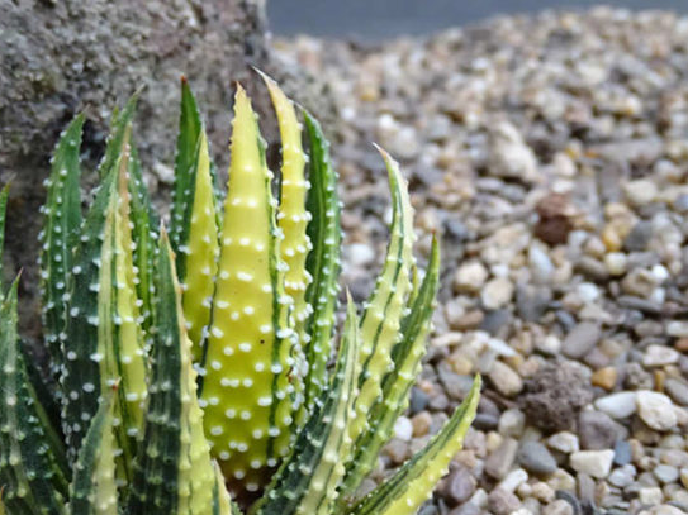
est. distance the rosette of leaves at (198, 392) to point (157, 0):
10cm
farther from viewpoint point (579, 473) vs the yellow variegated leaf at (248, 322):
point (579, 473)
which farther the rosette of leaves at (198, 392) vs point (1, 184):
point (1, 184)
